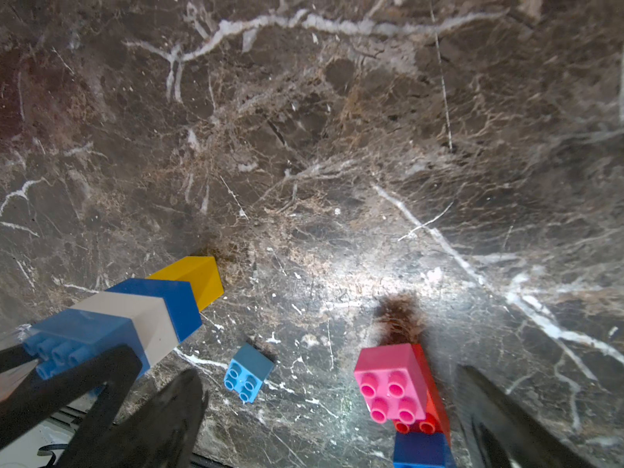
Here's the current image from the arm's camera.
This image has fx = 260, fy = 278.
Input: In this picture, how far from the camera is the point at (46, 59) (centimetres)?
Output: 22.8 centimetres
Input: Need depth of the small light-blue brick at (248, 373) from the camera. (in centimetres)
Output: 22.1 centimetres
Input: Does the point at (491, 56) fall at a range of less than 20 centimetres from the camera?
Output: yes
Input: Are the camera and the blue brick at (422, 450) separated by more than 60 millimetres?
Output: yes
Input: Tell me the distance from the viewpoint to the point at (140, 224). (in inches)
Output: 9.7 inches
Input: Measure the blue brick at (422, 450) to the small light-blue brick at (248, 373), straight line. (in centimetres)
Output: 13.7 centimetres
